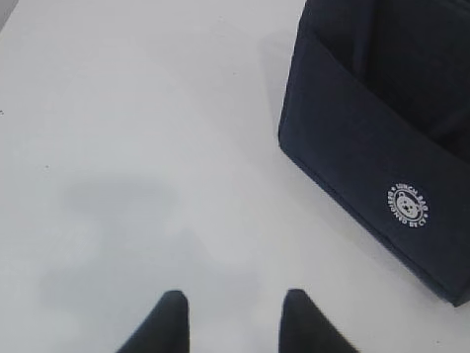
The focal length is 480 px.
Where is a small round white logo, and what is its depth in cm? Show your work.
Location: (411, 203)
Edges: (390, 188), (425, 223)
Size in the image = sqrt((425 - 390)^2 + (223 - 188)^2) = 49 px
Actual size ≈ 2.4 cm
Depth = focal length * actual size / size in the image = 480 * 2.4 / 49 = 23.5 cm
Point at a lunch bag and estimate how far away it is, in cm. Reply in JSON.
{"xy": [424, 124], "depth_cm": 22.4}
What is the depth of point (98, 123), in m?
0.345
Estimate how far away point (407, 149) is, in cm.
23.1
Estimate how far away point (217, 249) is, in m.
0.280
